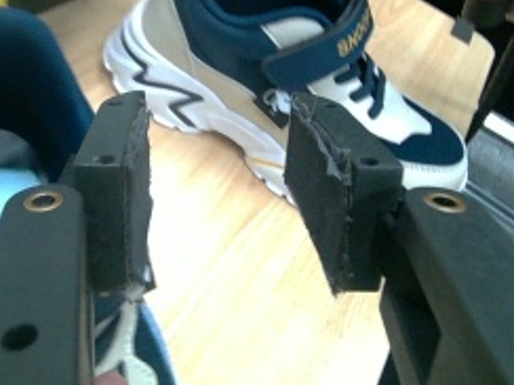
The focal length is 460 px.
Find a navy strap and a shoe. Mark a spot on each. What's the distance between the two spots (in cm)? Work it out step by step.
Navy strap: pixel (306, 62), depth ≈ 21.5 cm
Shoe: pixel (243, 36), depth ≈ 21.9 cm
Gap in the image plane ≈ 3.2 cm
Depth gap = 21.9 - 21.5 = 0.4 cm
Total distance = sqrt(gap in the image plane^2 + depth gap^2) = sqrt(3.2^2 + 0.4^2) = 3.2 cm
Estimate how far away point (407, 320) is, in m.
0.072
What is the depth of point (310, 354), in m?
0.207
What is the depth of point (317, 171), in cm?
9.3
